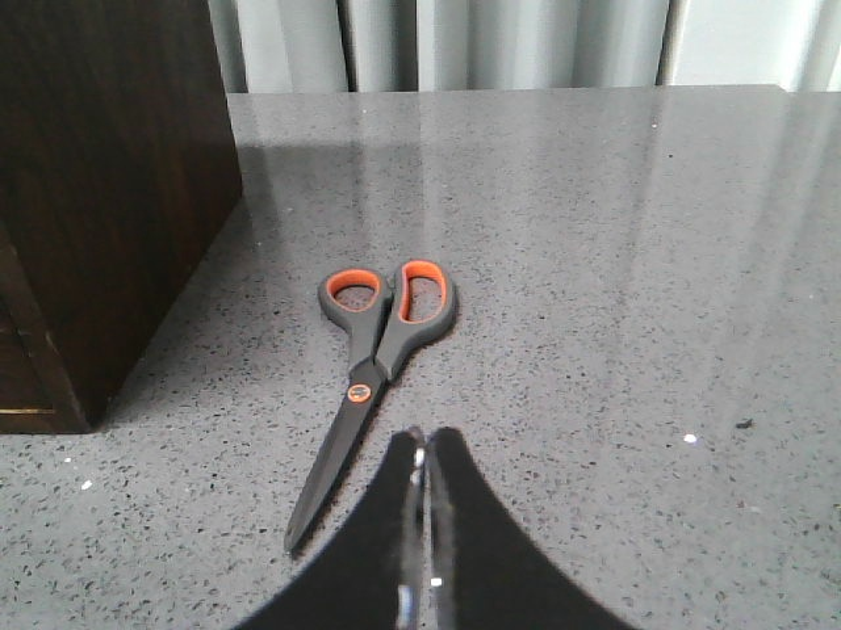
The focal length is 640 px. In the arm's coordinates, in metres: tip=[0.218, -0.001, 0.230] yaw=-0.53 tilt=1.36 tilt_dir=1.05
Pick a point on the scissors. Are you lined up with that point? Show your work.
Scissors: pixel (375, 348)
Going straight down, the gripper lands: below the image
Error right in the image ≈ -0.027 m
Error up in the image ≈ 0.179 m
Image right, in the arm's axes = (cos(yaw), sin(yaw)) = (cos(-0.53), sin(-0.53)) = (0.863, -0.506)
Image up, in the arm's axes = (-sin(yaw), cos(yaw)) = (0.506, 0.863)
Move = error right · image right + error up · image up = -0.027 · (0.863, -0.506) + 0.179 · (0.506, 0.863) = (0.067, 0.168) m
Target = tip + move = (0.218, -0.001) + (0.067, 0.168) = (0.285, 0.167) m
Distance to move = √(0.067² + 0.168²) = 0.181 m
Lined up (within 0.02 m)? 0.181 ≥ 0.02, so no
